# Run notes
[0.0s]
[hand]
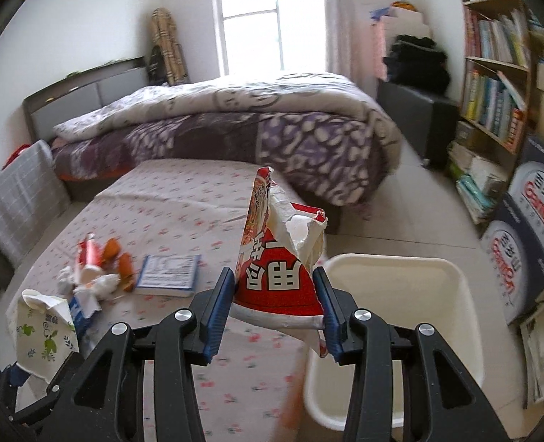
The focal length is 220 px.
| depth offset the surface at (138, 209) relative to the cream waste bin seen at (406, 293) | 10.3 cm |
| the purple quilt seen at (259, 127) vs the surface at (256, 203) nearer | the surface at (256, 203) |
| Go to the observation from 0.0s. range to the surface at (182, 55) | 201.9 cm |
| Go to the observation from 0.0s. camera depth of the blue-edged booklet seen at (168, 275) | 25.6 cm |
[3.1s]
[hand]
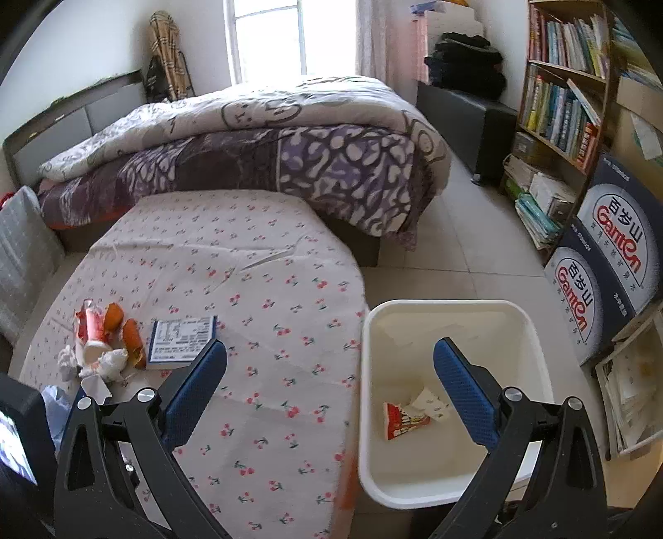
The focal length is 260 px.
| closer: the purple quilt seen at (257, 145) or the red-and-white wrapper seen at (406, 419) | the red-and-white wrapper |
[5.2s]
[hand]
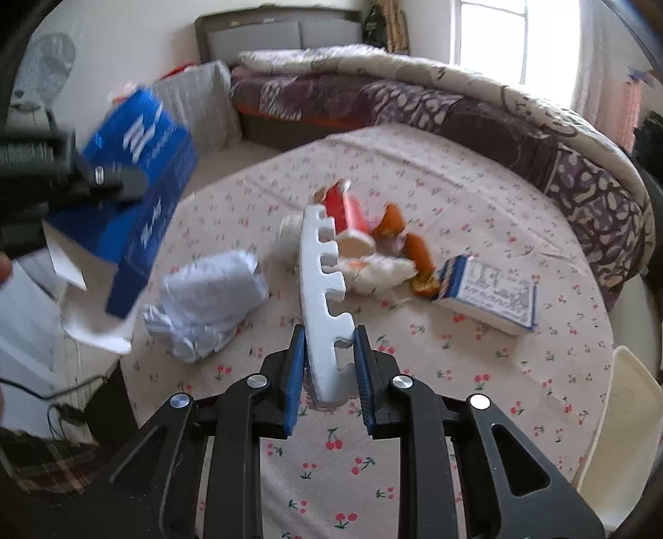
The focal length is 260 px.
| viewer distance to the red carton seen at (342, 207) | 25.4 cm |
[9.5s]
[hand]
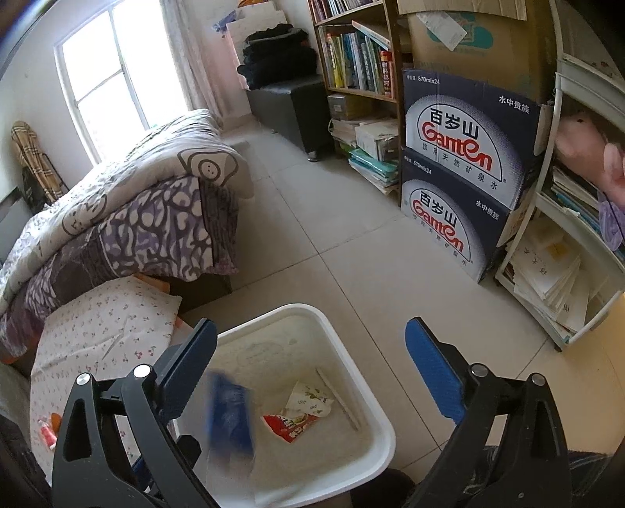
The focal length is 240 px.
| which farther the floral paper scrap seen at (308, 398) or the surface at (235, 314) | the surface at (235, 314) |
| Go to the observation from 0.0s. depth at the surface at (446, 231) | 62.0 cm |
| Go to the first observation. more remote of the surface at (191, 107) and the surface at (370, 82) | the surface at (370, 82) |
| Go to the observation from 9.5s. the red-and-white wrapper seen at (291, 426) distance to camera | 35.1 cm |
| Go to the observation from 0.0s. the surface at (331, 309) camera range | 8.2 cm |
